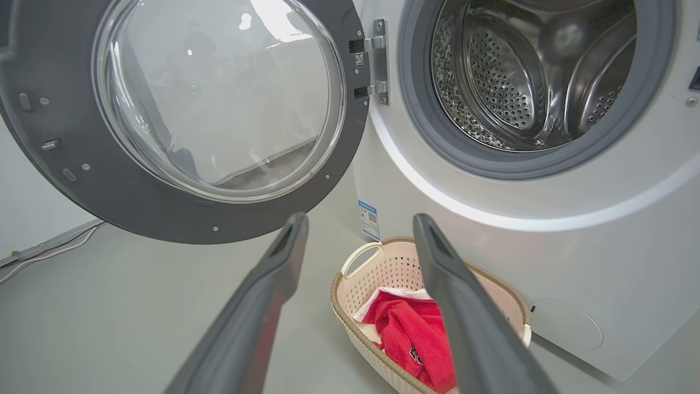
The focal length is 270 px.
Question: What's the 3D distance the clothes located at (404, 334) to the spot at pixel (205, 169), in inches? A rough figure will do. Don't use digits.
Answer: sixteen inches

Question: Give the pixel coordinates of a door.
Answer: (164, 216)

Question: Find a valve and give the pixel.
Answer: valve not visible

